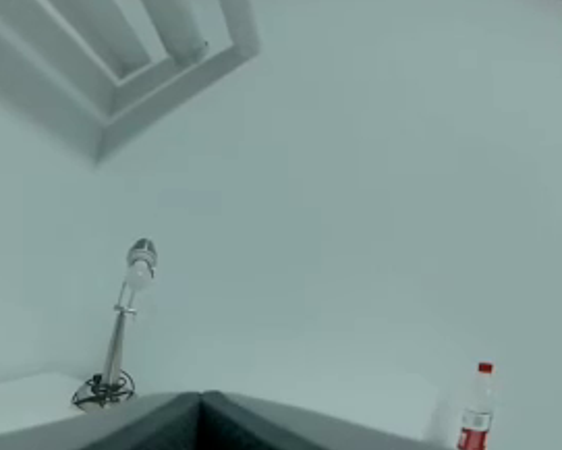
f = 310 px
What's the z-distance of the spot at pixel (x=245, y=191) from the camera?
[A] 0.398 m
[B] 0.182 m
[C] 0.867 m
[C] 0.867 m

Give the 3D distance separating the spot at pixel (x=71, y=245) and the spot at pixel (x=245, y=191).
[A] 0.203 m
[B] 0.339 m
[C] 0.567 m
[C] 0.567 m

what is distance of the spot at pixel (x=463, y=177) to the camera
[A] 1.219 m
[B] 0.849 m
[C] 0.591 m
[B] 0.849 m

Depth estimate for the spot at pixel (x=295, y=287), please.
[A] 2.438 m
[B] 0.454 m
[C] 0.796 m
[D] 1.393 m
[C] 0.796 m

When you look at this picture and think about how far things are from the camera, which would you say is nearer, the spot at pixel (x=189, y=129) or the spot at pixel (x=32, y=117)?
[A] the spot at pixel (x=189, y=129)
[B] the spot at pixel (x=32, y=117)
[B] the spot at pixel (x=32, y=117)

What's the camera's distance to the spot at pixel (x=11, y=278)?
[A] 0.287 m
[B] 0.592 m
[B] 0.592 m

